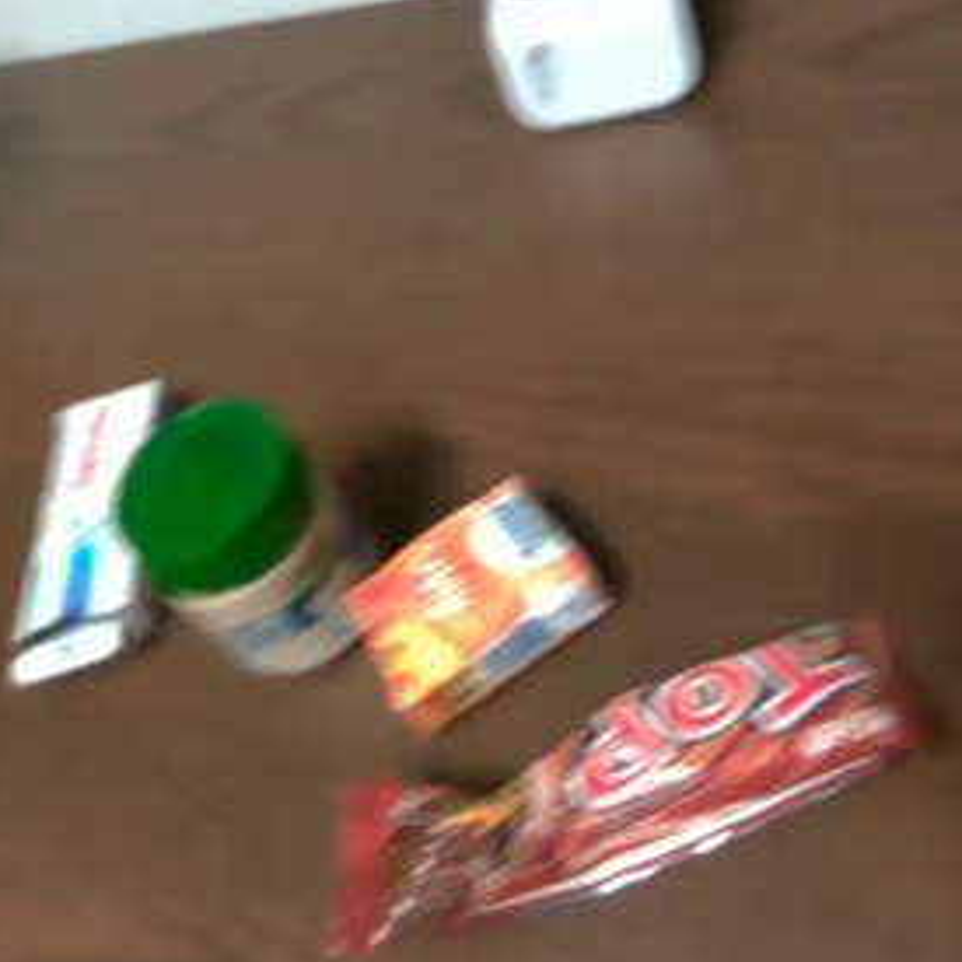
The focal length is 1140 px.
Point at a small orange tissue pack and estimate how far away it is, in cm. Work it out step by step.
Position in the image: (491, 592)
Edge pixels: (378, 668), (570, 533)
Span in the image = √((570 - 378)² + (668 - 533)²) = 235 px
Physical span ≈ 7.5 cm
Distance from the camera = focal length · physical span / span in the image = 1140 · 7.5 / 235 = 36.4 cm
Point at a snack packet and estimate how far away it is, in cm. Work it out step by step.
Position in the image: (722, 746)
Edge pixels: (337, 887), (913, 689)
Span in the image = √((913 - 337)² + (887 - 689)²) = 609 px
Physical span ≈ 17.9 cm
Distance from the camera = focal length · physical span / span in the image = 1140 · 17.9 / 609 = 33.5 cm
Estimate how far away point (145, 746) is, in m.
0.414
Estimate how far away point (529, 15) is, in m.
0.499
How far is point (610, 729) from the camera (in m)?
0.326
